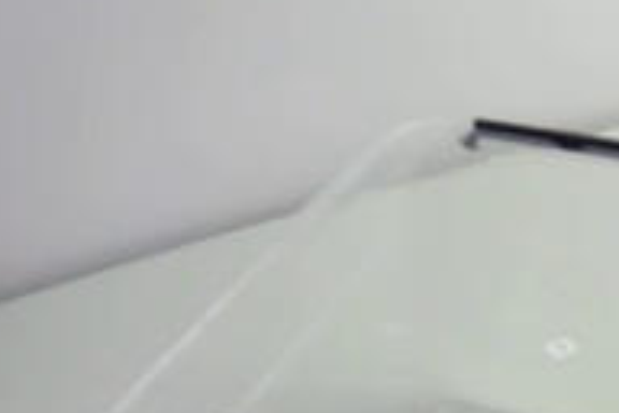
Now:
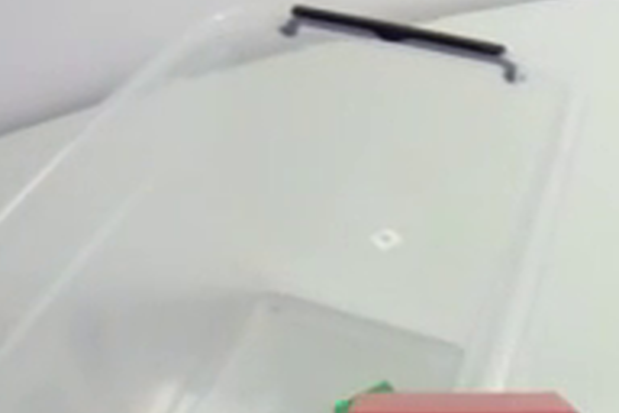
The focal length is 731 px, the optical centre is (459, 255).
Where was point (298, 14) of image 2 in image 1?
[479, 127]
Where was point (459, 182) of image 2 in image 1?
out of view
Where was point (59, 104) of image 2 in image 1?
[223, 224]
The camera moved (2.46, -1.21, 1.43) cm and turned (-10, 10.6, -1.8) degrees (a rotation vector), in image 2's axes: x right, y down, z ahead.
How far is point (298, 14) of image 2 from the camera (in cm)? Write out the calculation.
Same point in image 1: (479, 127)
Lens distortion: too large to triangulate
Depth ≈ 33.0 cm
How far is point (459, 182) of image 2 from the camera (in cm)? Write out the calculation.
Same point in image 1: out of view, so can't triangulate
Depth ≈ 36.2 cm
